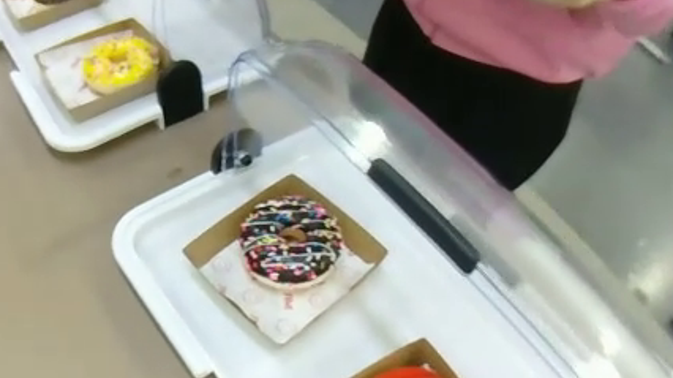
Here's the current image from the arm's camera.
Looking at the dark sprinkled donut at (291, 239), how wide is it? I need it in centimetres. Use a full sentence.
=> The dark sprinkled donut at (291, 239) measures 9.1 cm across.
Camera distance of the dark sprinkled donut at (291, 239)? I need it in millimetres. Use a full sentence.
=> In camera coordinates, the dark sprinkled donut at (291, 239) has a depth of 523 mm.
